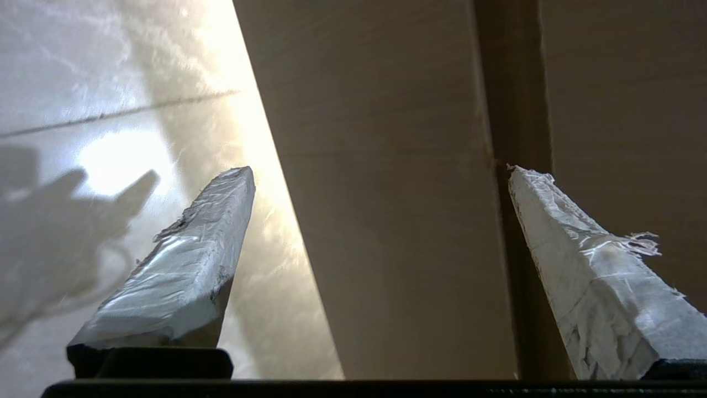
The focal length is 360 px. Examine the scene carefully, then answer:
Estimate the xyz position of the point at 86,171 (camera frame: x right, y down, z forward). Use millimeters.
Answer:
(-290, -30, 373)

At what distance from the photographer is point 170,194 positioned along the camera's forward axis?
16.71 inches

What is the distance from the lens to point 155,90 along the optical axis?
407 mm

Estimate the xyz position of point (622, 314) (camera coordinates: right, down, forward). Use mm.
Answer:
(56, 24, 74)

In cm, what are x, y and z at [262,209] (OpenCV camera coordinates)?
(-13.7, 1.4, 51.3)

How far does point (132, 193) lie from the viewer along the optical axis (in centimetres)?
40.0

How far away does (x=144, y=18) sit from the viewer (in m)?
0.398

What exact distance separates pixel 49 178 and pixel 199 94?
0.591 ft

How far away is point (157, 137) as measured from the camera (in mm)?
411

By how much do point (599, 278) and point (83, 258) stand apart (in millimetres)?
463

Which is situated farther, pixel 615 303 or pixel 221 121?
pixel 221 121

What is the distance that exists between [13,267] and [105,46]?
0.802ft

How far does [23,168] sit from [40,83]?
86mm

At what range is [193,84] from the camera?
43.1cm

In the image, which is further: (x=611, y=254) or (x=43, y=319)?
(x=43, y=319)

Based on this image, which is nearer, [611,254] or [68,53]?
[611,254]

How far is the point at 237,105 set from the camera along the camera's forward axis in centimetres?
46.4

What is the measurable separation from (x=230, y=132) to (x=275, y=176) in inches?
3.58

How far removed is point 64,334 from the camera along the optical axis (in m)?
0.374

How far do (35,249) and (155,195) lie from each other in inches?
4.76

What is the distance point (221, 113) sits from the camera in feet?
1.487
